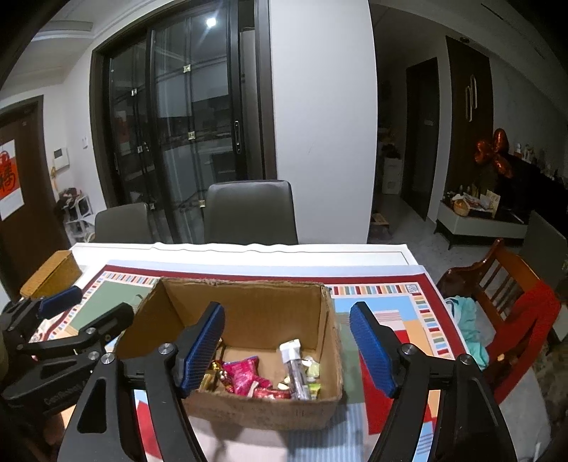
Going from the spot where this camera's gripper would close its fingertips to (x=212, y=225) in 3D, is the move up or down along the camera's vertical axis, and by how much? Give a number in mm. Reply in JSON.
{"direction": "up", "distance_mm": 120}

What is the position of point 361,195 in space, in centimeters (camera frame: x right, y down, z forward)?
(45.8, -30.1, 127.8)

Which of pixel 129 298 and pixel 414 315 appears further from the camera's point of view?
pixel 129 298

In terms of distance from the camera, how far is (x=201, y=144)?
1.288 meters

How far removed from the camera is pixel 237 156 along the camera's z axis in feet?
4.259

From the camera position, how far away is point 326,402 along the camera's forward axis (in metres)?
0.133

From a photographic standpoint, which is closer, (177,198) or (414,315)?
(414,315)

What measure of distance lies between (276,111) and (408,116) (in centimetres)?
249.2

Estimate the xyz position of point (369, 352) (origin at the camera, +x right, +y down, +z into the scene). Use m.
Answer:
(0.038, 0.051, 0.089)

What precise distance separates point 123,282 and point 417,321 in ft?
2.400

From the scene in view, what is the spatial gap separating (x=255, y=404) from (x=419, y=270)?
509mm

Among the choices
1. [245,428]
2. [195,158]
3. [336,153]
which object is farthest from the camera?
[195,158]

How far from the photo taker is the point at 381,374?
73 mm

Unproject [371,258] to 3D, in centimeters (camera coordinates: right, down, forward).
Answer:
(22.2, 3.6, 55.0)

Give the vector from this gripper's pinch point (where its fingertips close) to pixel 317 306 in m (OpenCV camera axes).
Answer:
(0.038, 0.043, 0.145)

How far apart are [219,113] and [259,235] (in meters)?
0.916

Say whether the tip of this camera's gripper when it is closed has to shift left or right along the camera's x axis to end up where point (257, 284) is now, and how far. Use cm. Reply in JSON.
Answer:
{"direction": "left", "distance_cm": 3.7}

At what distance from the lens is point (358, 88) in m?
0.941

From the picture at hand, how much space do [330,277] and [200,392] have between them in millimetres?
397

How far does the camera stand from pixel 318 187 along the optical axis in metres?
1.274

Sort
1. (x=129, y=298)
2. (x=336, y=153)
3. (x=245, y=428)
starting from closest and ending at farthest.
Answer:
(x=245, y=428) < (x=129, y=298) < (x=336, y=153)

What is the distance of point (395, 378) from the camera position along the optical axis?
0.064 metres

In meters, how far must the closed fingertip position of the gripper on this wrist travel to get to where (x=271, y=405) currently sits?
0.091

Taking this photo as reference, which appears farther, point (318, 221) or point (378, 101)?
point (378, 101)

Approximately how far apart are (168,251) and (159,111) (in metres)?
1.240

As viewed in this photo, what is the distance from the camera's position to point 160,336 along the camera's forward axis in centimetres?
25.2

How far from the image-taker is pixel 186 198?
1.523m
